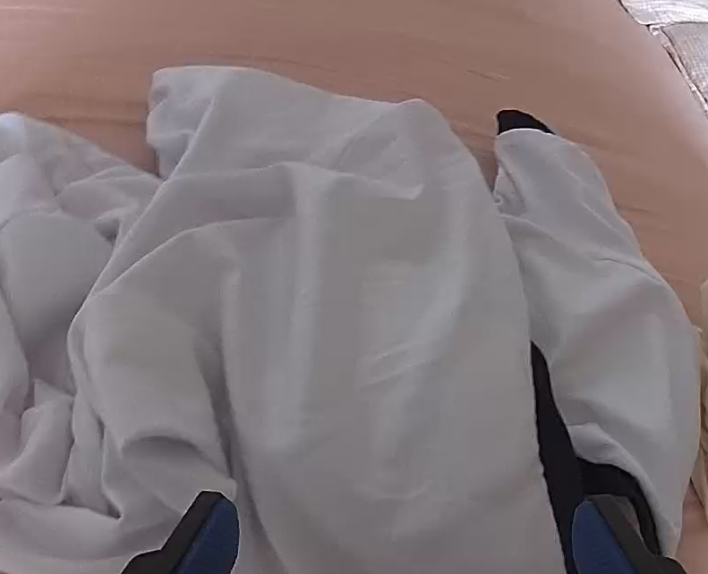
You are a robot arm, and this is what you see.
Quick one: depth of the white garment at [313, 350], in centimeters? A rough figure will do. Reply in plain English.
The distance between the lens and the white garment at [313, 350] is 16cm.

What distance is there between the spot at [390, 268] and the spot at [149, 0], in centimeters? A rough figure will do. Reply in plain English.
A straight line from the spot at [390, 268] to the spot at [149, 0] would be 26cm long.

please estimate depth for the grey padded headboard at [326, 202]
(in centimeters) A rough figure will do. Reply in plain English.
I can't answer that: there isn't a grey padded headboard in the photo.

